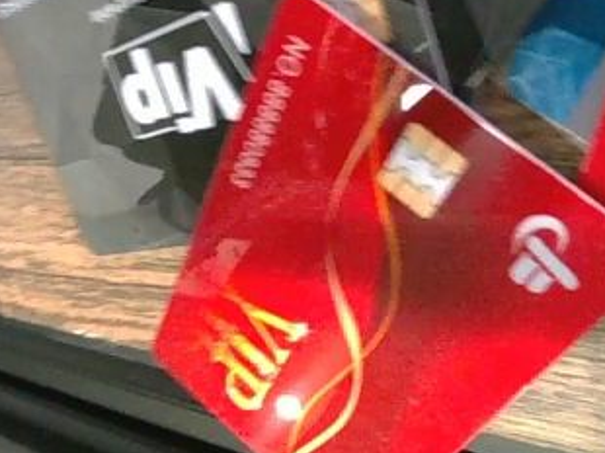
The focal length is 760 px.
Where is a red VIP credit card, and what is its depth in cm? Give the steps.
Pixel: (389, 266)
Endpoints: (216, 177), (511, 398)
Size in the image = √((511 - 216)² + (398 - 177)²) = 369 px
True size ≈ 5.4 cm
Distance = focal length × true size / size in the image = 760 × 5.4 / 369 = 11.1 cm
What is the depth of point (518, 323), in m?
0.097
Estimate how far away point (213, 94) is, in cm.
11.3
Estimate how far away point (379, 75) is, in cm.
9.3
